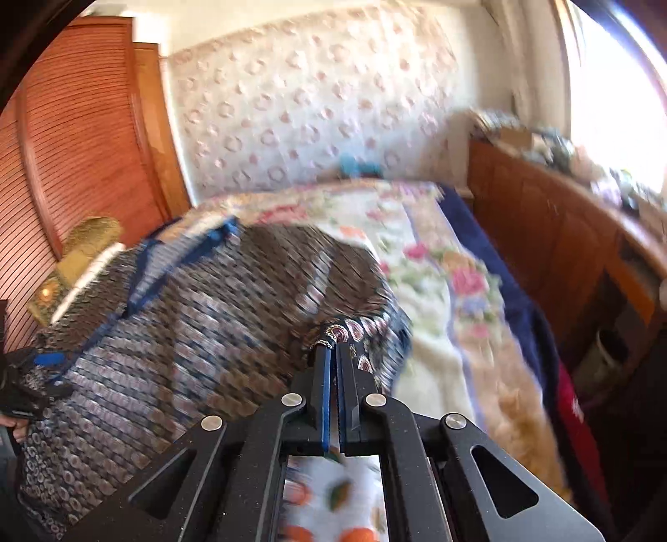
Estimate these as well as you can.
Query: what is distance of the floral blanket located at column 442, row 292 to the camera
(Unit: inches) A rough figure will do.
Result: 25 inches
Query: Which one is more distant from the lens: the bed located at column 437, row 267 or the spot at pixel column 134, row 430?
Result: the bed located at column 437, row 267
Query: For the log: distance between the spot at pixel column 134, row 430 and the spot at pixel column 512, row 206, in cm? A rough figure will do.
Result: 165 centimeters
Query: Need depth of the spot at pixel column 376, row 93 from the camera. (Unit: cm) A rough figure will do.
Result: 148 centimeters
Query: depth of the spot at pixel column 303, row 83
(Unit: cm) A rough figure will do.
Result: 148 centimeters
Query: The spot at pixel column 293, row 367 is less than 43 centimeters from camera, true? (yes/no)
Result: yes
